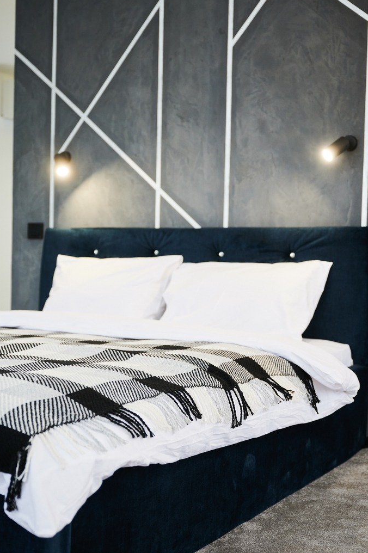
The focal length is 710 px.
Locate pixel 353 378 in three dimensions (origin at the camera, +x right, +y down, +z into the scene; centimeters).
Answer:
(60, 36, 247)

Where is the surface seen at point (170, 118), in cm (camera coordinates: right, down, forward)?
(-7, -83, 375)

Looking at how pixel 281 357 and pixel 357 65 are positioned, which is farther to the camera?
pixel 357 65

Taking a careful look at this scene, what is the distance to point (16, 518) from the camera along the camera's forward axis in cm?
133

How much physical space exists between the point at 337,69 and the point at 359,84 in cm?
13

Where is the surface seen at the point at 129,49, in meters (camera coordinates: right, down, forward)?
(-0.30, -1.23, 3.87)

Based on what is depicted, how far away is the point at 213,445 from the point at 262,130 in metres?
2.07

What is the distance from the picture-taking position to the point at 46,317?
9.31 feet

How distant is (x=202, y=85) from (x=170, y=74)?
21 centimetres

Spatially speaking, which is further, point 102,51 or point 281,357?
point 102,51

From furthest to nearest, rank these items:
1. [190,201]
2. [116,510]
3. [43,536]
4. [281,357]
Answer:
[190,201] > [281,357] > [116,510] > [43,536]

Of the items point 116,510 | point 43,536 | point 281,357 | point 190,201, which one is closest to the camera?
point 43,536

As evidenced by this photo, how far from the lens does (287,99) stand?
3454 mm

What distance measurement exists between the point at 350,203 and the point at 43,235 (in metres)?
1.77

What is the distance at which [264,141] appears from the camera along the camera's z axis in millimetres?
3499

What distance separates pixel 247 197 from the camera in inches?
139

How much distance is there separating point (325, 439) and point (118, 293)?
119 cm

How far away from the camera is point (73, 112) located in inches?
159

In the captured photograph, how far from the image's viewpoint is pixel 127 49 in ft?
12.7

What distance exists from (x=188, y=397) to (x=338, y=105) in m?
2.06

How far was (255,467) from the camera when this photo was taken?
7.05ft

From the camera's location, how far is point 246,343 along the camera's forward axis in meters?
2.38

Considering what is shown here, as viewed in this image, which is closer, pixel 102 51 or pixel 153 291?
pixel 153 291
